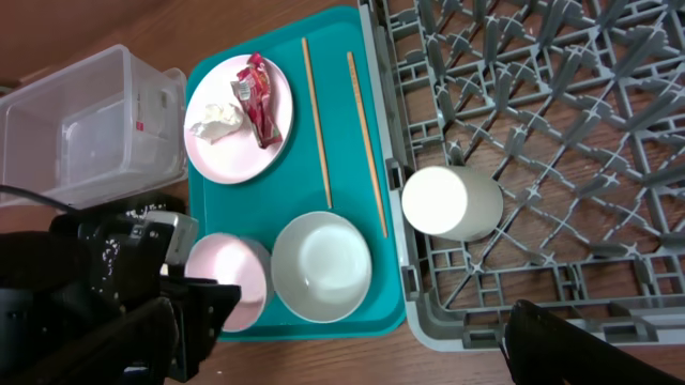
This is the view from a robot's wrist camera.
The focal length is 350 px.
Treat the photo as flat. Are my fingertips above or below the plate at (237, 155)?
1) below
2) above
1)
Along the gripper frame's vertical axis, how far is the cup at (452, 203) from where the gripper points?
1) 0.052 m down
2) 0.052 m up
1)
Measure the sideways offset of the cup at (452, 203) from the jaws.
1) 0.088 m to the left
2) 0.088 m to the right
2)
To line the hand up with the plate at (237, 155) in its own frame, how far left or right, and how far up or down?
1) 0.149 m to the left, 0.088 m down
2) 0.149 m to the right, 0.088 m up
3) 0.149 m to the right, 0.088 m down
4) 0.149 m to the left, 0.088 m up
1)
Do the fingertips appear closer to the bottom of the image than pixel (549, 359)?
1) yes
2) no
2)
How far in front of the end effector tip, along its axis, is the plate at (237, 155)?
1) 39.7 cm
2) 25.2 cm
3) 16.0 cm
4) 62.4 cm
1)
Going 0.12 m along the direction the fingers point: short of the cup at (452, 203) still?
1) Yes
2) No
1)
